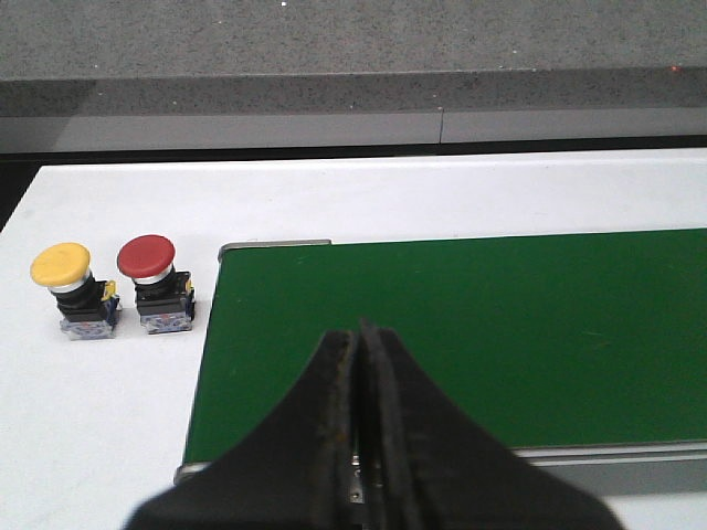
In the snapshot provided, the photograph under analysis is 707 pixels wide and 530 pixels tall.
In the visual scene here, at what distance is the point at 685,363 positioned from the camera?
31.1 centimetres

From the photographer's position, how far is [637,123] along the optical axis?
54.2 cm

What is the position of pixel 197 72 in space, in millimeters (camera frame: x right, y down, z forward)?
(-144, -154, 498)

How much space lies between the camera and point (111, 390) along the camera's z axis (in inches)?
15.18

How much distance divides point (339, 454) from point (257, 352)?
0.866 feet

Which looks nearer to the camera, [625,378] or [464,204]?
[625,378]

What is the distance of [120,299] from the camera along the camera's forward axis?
1.447 feet

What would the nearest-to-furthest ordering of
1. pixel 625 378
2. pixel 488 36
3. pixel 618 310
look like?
pixel 625 378 → pixel 618 310 → pixel 488 36

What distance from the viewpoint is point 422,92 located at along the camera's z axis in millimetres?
506

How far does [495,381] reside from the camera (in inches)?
12.08

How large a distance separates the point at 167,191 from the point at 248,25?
0.191 meters

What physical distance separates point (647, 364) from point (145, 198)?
44.1 centimetres

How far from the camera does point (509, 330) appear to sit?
330 millimetres

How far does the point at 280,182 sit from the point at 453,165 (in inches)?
6.92

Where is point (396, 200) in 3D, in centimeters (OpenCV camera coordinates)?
(4.0, -3.8, 51.6)

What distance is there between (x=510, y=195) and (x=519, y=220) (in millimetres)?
33

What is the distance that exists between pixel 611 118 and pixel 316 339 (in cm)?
38.9

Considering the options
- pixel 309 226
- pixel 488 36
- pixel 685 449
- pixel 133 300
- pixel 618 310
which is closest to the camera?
pixel 685 449

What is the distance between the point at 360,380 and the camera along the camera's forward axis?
11.1cm

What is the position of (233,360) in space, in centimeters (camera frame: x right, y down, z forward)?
(-7.2, 7.1, 32.2)

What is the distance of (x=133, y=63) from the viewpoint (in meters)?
0.513

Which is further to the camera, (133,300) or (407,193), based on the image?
(407,193)
